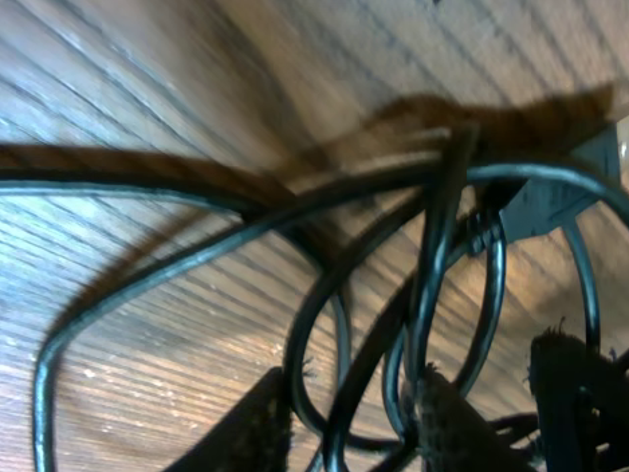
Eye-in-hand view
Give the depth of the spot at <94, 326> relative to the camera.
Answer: Depth: 10.7 centimetres.
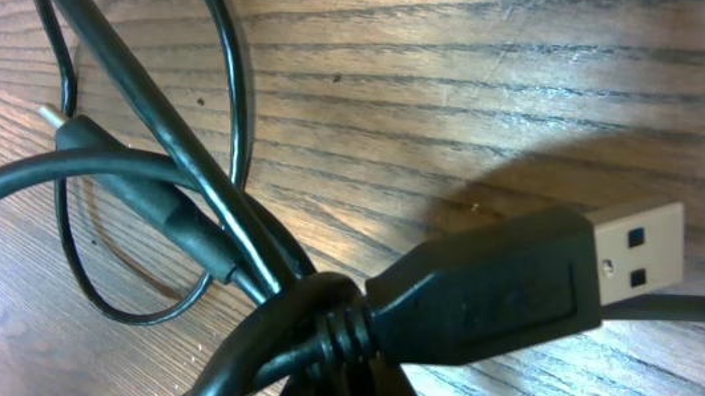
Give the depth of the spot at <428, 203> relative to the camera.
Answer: Depth: 10.7 centimetres.
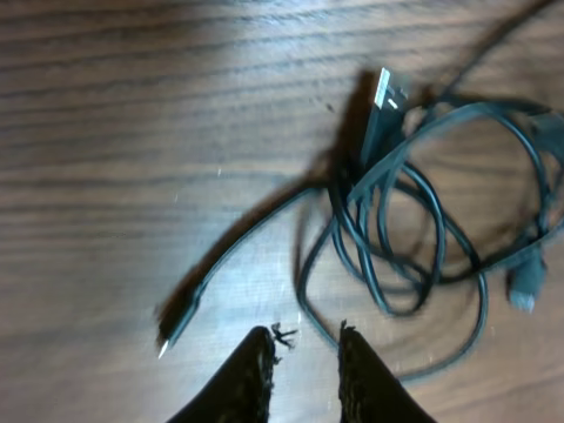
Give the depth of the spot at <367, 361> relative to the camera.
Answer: Depth: 7.3 centimetres.
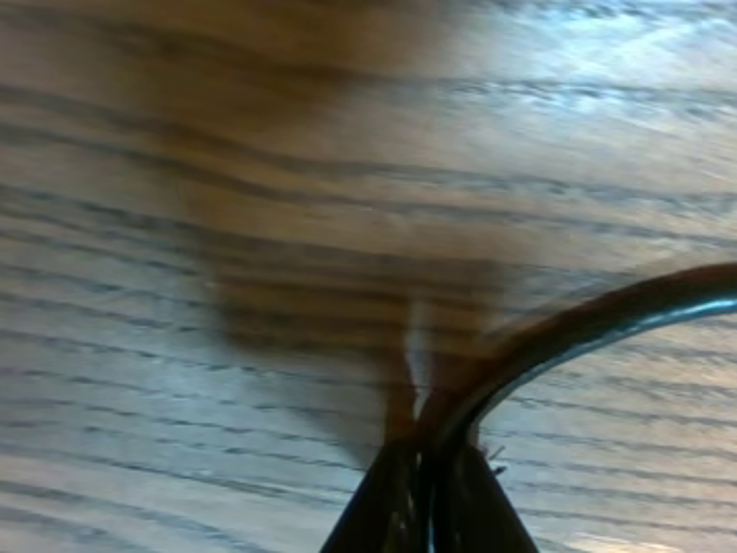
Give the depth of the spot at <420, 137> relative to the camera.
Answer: Depth: 7.3 centimetres.
